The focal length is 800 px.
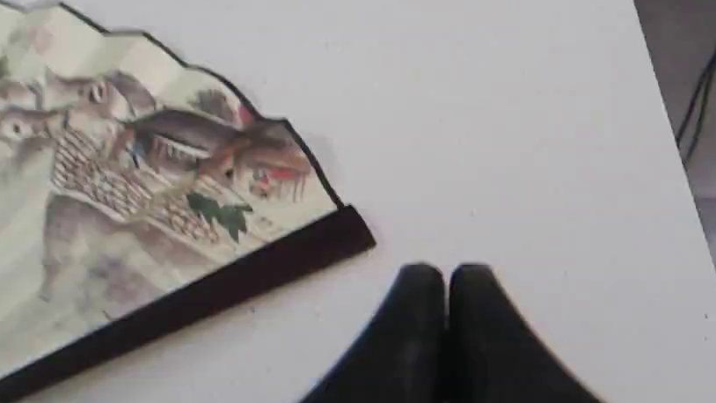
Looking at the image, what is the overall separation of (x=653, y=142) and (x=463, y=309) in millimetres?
429

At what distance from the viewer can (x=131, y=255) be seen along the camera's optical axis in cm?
43.9

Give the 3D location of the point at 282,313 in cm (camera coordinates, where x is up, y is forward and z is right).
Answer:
(-5.9, 43.4, -3.9)

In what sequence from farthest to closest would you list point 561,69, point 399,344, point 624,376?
1. point 561,69
2. point 624,376
3. point 399,344

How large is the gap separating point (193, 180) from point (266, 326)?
3.66 inches

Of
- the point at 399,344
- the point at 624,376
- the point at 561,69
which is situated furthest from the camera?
the point at 561,69

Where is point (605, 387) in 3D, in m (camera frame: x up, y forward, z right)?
(-0.097, 0.417, 0.130)

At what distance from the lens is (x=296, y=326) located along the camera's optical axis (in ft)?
1.413

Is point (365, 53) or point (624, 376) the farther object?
point (365, 53)

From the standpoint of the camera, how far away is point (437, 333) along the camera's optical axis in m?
0.095

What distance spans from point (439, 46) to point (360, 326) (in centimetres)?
19.7

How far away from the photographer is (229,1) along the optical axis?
530mm

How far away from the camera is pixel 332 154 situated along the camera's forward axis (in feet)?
1.571

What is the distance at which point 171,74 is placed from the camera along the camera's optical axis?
1.636ft

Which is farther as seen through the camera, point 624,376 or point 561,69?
point 561,69

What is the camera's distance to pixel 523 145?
19.11 inches

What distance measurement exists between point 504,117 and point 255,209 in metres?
0.164

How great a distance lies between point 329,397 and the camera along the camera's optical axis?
0.080 metres

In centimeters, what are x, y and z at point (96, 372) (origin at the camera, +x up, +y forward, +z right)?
(-8.3, 41.9, -12.7)

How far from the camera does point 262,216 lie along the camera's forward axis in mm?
457

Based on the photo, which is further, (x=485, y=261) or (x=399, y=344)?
(x=485, y=261)

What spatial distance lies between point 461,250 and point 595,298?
79 mm

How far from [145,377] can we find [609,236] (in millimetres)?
262
